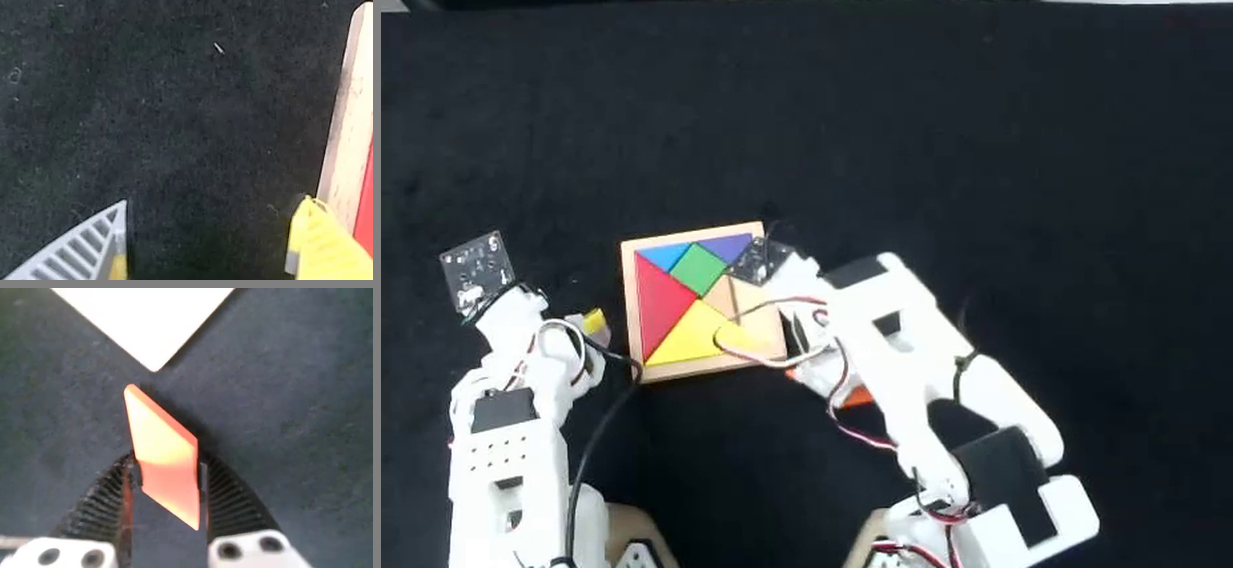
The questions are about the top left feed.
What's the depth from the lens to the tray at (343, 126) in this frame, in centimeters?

around 15.7 centimeters

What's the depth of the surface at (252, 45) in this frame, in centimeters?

around 16.3 centimeters

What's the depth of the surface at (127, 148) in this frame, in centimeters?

around 15.2 centimeters

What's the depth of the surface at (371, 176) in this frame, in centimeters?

around 15.5 centimeters

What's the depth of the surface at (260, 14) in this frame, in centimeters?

around 16.5 centimeters

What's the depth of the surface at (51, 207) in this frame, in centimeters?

around 14.6 centimeters

